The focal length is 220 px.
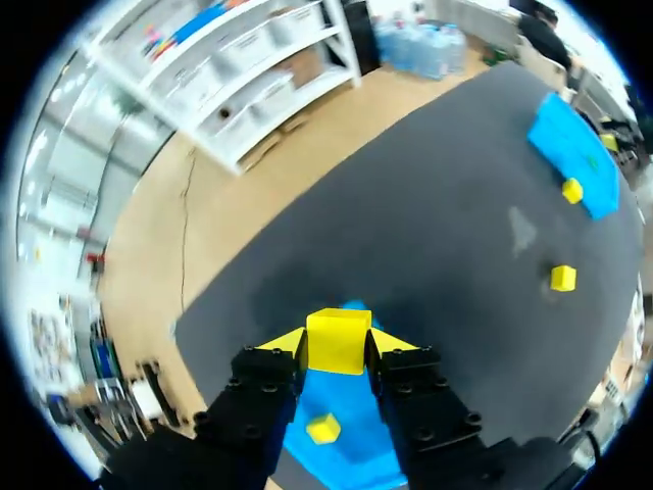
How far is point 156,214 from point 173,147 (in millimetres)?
814

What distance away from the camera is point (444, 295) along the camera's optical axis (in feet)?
0.765

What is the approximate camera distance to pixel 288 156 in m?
1.247

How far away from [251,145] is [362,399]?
1412 millimetres

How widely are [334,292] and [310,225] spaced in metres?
0.097

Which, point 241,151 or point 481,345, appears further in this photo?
point 241,151

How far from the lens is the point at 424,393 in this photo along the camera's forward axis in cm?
6.8

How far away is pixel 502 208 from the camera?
0.235m

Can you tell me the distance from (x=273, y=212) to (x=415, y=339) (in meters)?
1.101

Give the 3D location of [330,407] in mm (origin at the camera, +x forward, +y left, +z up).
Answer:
(227, 8, -208)

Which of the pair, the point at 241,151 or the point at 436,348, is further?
the point at 241,151

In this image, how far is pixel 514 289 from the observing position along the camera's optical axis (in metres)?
0.209

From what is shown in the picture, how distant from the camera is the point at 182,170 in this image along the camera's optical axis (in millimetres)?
1508

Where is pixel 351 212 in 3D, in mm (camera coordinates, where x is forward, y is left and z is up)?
(283, -20, 49)

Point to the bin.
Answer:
(356, 403)

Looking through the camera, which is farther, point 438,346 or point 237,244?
point 237,244

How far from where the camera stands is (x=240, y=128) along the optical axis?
3.427ft

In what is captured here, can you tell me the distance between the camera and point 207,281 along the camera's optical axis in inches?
47.16
